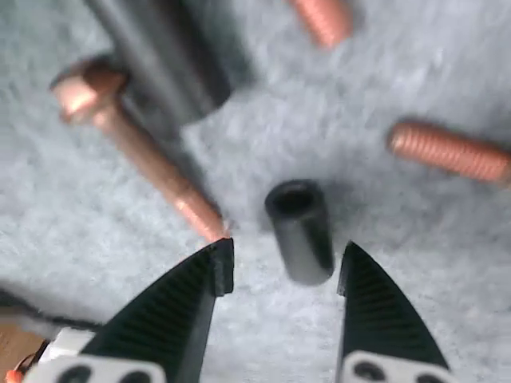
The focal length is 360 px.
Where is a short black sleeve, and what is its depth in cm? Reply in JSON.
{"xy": [299, 227], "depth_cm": 10.3}
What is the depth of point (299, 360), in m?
0.206
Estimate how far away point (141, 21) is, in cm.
7.1
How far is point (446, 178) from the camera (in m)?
0.102
